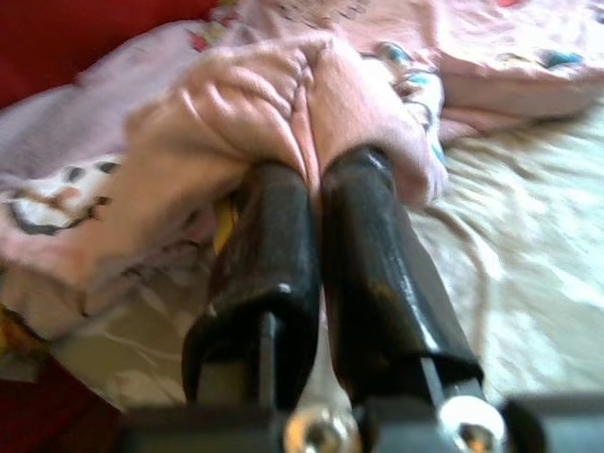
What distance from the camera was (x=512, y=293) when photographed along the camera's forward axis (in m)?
0.391

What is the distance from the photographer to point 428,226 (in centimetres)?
43.5

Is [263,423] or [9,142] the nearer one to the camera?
[263,423]

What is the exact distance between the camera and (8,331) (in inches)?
13.78

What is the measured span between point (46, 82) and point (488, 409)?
0.626 meters

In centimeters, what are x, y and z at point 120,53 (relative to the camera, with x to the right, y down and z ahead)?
(-23.8, -22.7, 49.9)

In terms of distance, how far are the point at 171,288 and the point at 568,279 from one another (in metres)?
0.424

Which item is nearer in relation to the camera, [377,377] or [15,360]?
[377,377]

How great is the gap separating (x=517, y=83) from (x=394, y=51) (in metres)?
0.187

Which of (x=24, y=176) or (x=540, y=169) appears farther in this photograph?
(x=540, y=169)

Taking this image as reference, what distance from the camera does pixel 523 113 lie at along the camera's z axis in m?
0.507

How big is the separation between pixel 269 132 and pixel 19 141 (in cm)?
44.0

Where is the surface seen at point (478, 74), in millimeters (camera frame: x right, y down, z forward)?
(234, -194, 482)

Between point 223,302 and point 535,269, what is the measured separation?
0.431 meters

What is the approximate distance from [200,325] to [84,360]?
1.260ft

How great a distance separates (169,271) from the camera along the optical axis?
396mm

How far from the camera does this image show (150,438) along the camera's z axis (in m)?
0.046

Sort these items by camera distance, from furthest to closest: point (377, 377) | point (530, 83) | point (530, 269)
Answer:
point (530, 83), point (530, 269), point (377, 377)

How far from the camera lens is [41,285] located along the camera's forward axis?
35.1cm

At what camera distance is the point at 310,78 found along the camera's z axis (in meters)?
0.095

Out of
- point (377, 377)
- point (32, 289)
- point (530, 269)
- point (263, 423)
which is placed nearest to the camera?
point (263, 423)

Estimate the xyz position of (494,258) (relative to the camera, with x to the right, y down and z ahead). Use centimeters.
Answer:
(21.8, 3.9, 41.3)

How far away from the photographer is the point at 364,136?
8.3cm
